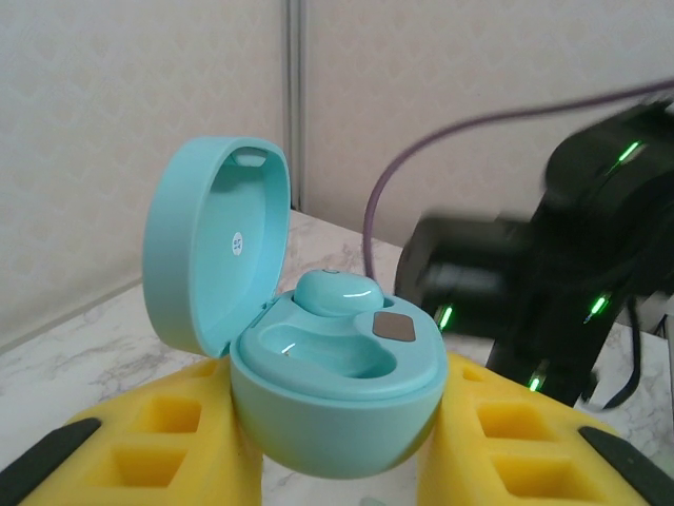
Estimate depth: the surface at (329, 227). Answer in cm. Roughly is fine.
Somewhere near 84 centimeters.
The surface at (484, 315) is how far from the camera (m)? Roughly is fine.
Maybe 0.22 meters.
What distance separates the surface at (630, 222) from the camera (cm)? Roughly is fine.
Around 19 centimeters.
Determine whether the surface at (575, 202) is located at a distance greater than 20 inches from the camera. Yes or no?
no
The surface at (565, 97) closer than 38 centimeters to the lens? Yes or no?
no
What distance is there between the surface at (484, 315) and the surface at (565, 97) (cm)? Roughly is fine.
I'd say 53 centimeters.
